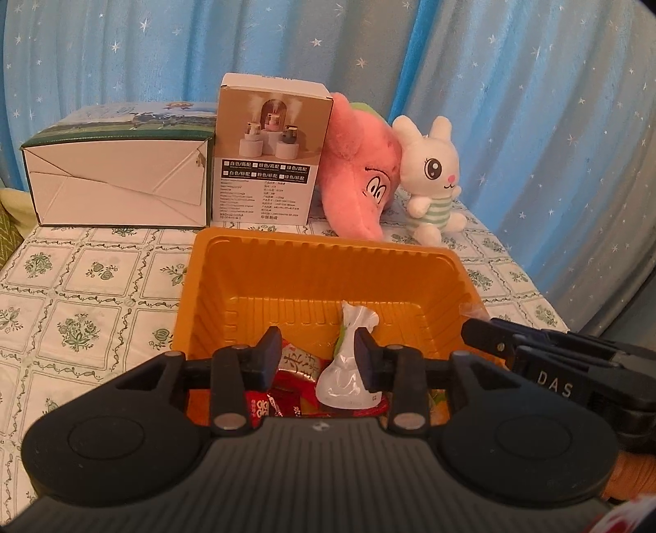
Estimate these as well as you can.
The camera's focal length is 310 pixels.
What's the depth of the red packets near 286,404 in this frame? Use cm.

21.6 centimeters.

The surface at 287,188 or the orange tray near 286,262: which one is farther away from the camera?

The surface at 287,188.

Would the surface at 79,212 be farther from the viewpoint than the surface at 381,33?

No.

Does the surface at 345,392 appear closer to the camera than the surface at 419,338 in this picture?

Yes.

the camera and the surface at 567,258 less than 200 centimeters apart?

Yes.

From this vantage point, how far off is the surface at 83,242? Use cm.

30.7 centimeters.

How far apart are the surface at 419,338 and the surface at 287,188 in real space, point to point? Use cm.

24.8 centimeters.

